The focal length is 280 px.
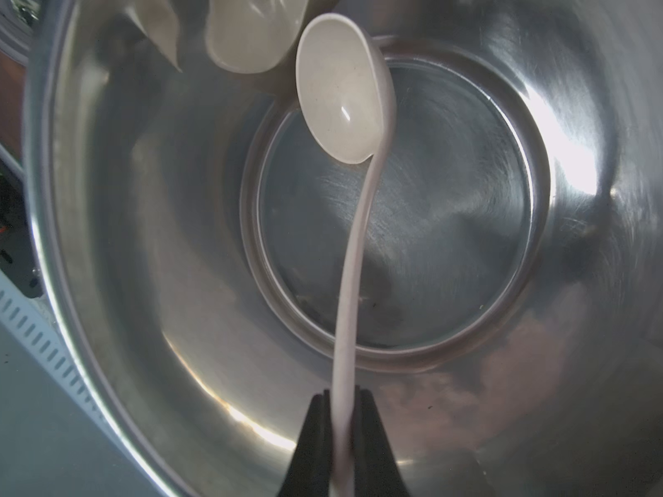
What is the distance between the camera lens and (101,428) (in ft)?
0.998

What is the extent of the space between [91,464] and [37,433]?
0.072 m

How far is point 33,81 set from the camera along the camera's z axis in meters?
0.099

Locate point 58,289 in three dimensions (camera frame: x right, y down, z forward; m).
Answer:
(-0.102, 0.014, 0.102)

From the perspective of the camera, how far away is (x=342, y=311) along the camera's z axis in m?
0.094

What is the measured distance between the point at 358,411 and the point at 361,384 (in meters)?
0.143

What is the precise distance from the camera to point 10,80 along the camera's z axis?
273 millimetres

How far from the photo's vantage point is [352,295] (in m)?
0.097

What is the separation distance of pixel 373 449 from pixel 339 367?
0.080ft

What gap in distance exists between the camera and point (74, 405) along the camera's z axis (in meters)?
0.304

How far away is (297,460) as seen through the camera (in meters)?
0.065

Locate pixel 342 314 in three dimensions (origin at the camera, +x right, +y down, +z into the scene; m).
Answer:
(0.004, 0.021, 0.094)

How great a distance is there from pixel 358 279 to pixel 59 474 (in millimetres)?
447

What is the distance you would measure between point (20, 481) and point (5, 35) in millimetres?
441

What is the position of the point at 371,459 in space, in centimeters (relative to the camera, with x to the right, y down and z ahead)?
(0.9, 4.6, 6.4)

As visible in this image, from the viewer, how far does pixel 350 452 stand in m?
0.073

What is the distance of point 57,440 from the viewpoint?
0.309 metres

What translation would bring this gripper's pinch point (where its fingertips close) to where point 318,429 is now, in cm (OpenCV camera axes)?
(-0.3, -0.6, -2.1)

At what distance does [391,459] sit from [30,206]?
0.145 metres
